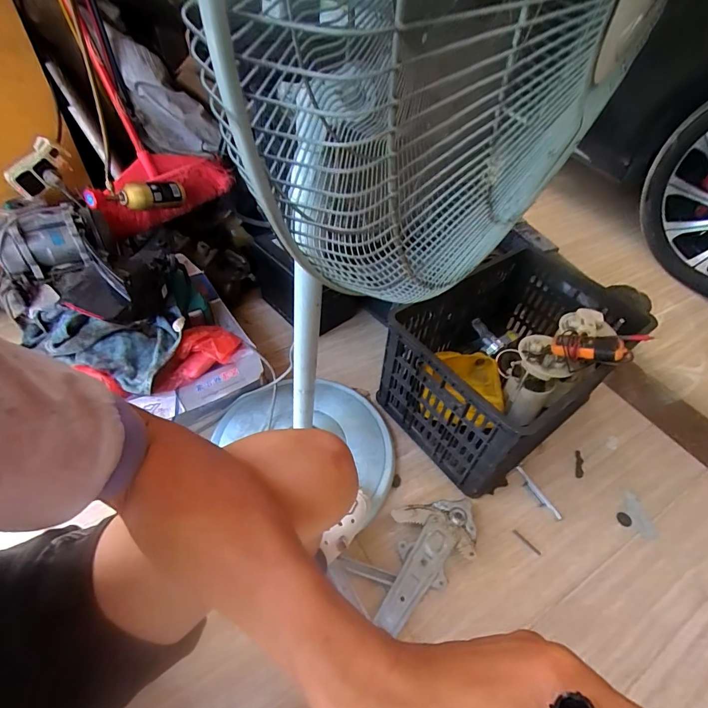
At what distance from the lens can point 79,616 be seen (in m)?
0.347

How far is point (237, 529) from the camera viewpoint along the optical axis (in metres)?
0.231

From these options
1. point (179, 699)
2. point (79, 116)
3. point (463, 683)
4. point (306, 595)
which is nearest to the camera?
point (463, 683)

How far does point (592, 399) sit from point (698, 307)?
0.639 m

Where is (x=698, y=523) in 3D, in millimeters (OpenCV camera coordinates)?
(685, 336, 787)

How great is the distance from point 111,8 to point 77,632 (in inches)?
42.85

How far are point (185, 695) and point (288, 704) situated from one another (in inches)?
5.89

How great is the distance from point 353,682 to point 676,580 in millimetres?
848

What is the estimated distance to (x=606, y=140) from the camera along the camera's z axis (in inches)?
53.30

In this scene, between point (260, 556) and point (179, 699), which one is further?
point (179, 699)

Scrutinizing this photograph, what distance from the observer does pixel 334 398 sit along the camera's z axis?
0.882 metres

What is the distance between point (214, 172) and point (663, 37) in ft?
4.145

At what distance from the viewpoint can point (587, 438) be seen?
2.970 feet

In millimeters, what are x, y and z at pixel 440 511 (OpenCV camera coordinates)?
(164, 297, 749)

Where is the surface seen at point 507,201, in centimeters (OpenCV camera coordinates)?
(13.5, -13.4, 34.8)

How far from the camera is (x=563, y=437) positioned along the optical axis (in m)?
0.896

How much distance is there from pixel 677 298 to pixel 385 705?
1577 mm

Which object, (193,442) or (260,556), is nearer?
(260,556)

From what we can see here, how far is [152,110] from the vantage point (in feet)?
2.884

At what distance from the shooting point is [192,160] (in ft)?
3.043

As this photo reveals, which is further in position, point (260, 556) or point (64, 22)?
point (64, 22)

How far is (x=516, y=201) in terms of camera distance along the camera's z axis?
0.345m

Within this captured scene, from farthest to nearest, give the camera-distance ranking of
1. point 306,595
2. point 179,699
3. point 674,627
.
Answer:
1. point 674,627
2. point 179,699
3. point 306,595
